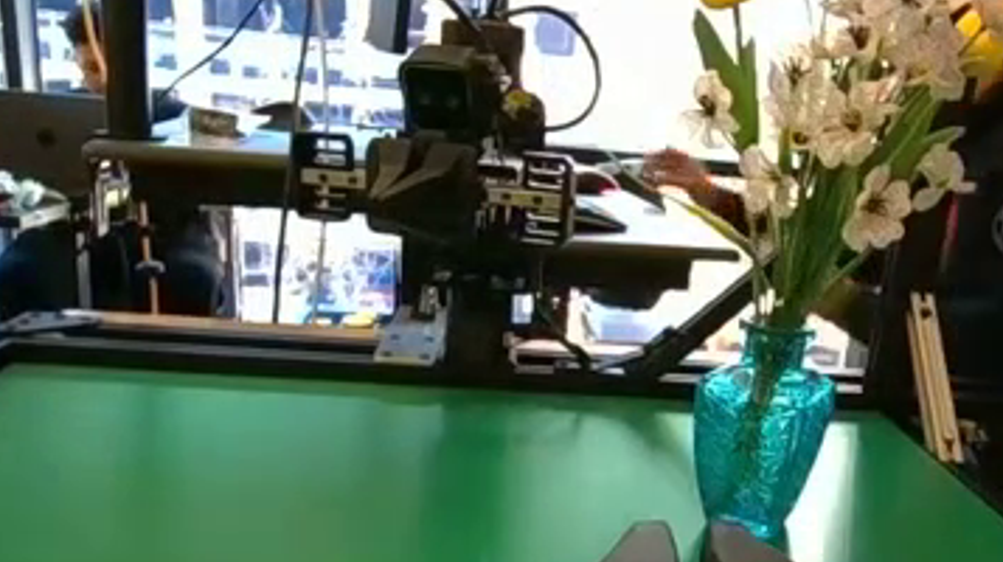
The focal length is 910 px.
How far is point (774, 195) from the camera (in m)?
0.495
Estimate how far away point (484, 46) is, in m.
0.707
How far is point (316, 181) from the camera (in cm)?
58.7
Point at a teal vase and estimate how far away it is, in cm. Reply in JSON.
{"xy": [762, 442], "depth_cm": 53.3}
